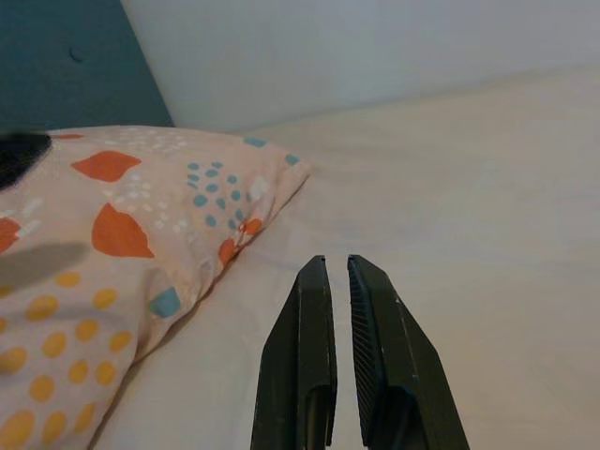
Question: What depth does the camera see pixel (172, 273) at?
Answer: Approx. 314 millimetres.

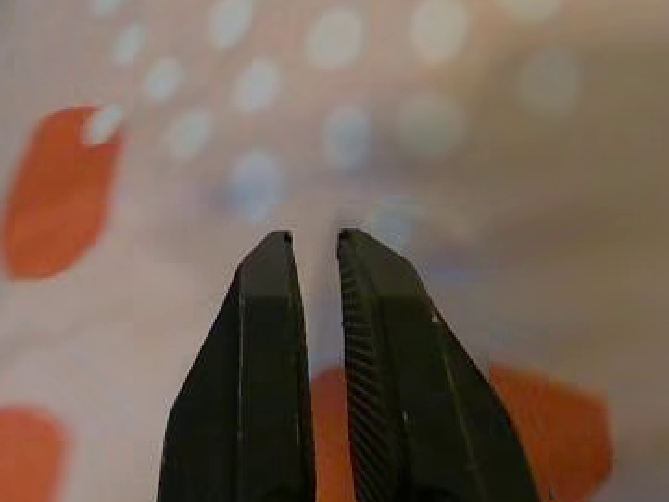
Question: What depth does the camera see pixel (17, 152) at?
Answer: Approx. 174 millimetres.

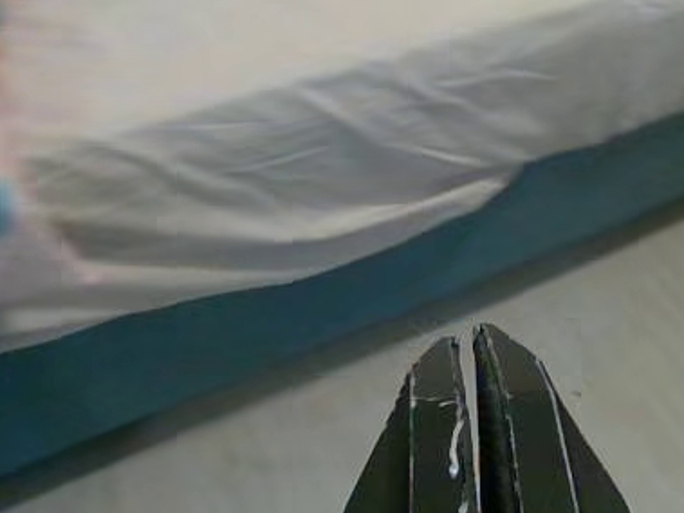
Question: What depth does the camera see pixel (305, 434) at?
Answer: Approx. 924 millimetres.

